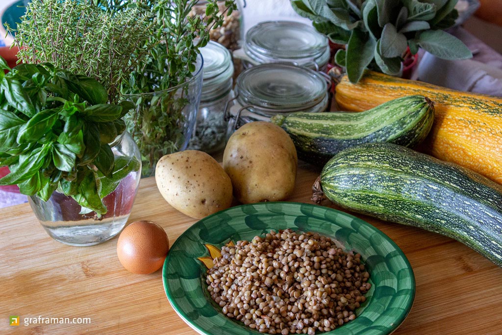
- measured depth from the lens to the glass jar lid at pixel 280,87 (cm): 80.3
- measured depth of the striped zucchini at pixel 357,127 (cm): 75.2
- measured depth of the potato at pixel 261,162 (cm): 70.1
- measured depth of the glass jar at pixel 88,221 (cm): 65.2
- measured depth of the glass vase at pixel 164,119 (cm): 70.7
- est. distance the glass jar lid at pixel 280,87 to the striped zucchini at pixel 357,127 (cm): 10.8
